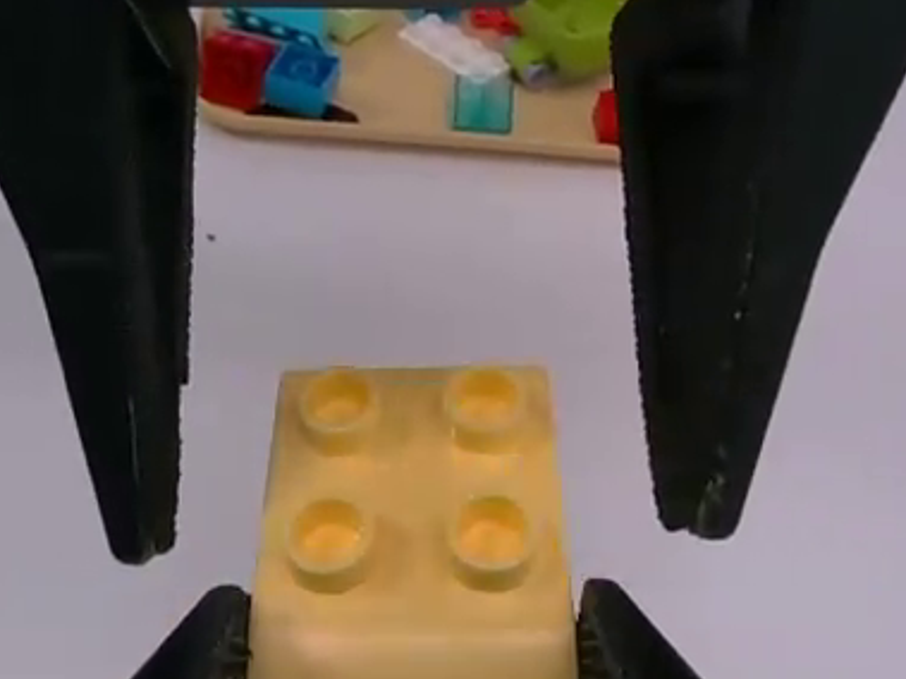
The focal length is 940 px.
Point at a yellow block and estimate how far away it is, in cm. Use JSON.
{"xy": [412, 620], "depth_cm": 8.8}
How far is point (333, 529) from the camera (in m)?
0.096
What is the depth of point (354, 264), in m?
0.450
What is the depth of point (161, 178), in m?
0.117
